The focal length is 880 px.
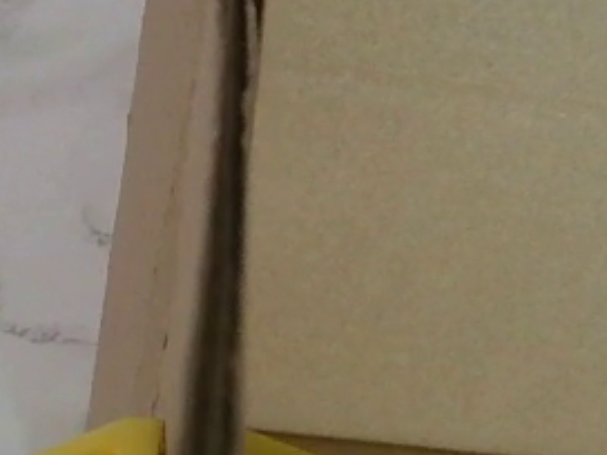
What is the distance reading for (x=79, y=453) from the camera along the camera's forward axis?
82 mm

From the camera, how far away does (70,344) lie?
0.687 ft

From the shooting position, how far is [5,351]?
0.204 m

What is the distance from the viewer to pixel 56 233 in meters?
0.226

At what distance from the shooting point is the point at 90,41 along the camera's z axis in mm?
267

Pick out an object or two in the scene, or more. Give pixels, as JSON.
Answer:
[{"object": "raised cardboard wall", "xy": [230, 114]}]

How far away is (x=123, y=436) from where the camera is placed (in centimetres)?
8.5

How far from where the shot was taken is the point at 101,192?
9.33 inches
